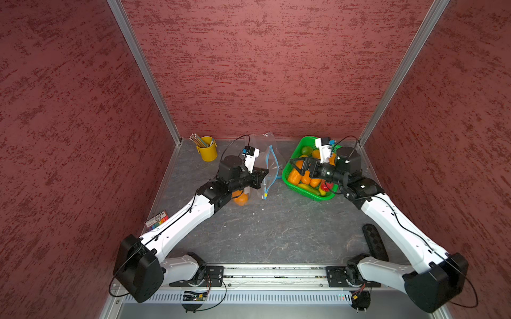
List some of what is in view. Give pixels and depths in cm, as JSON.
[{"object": "sticks in yellow cup", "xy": [193, 137], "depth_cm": 99.8}]
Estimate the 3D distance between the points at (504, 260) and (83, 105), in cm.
131.7
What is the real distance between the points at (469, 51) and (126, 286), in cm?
117.1
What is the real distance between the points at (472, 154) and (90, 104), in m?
1.244
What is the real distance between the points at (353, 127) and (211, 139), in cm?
86.0
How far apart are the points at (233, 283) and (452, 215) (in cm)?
83.7
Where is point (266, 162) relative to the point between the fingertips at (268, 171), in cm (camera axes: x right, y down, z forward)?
-0.5, -3.3, 0.9
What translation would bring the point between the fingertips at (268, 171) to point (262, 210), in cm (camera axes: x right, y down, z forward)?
-2.1, 20.3, 17.6
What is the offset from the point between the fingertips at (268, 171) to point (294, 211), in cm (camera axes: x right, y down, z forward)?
13.3, 20.6, 17.8
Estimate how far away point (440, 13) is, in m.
0.722
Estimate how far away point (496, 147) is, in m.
0.552
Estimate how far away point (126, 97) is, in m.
0.793
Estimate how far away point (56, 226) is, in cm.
52.9
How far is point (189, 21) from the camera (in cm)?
75.9
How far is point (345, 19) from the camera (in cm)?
75.3
